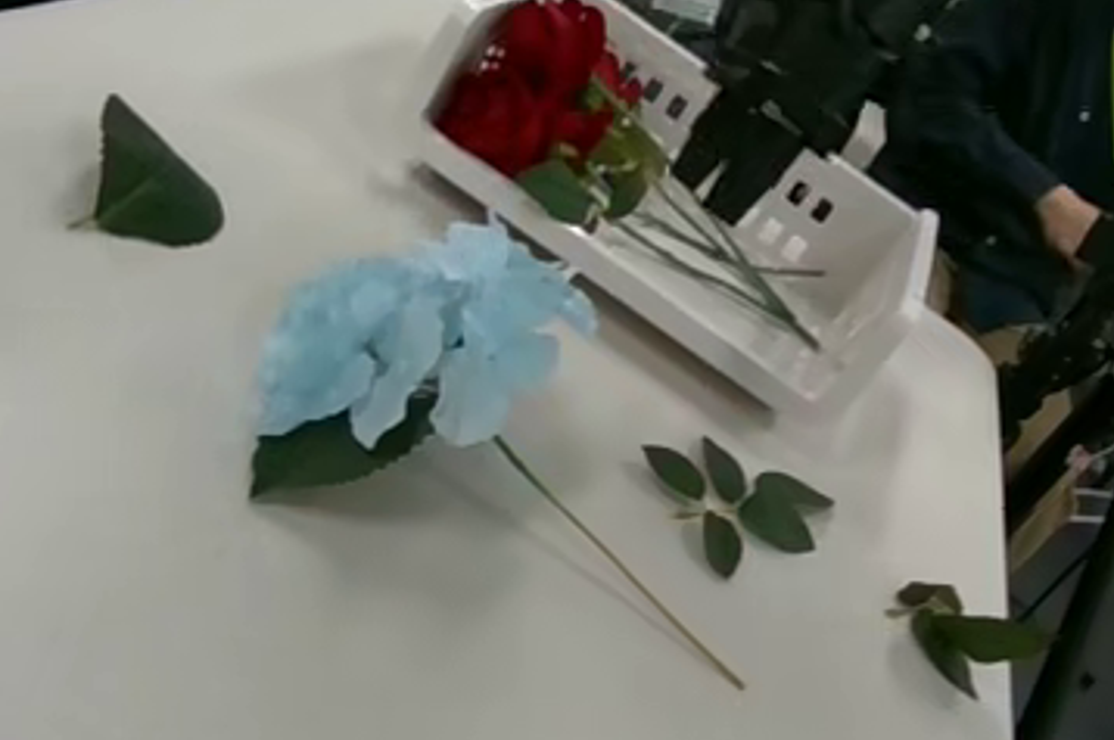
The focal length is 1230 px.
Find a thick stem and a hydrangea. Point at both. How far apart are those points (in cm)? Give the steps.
Thick stem: pixel (714, 657), depth ≈ 60.5 cm
Hydrangea: pixel (474, 318), depth ≈ 54.9 cm
Offset in the image plane ≈ 20.1 cm
Depth offset = 60.5 − 54.9 = 5.6 cm
Total distance = √(offset in the image plane² + depth offset²) = √(20.1² + 5.6²) = 20.9 cm
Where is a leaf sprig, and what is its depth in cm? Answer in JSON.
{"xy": [723, 499], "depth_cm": 72.0}
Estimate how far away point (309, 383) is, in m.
0.546
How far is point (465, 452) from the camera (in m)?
0.628
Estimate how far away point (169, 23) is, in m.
0.813
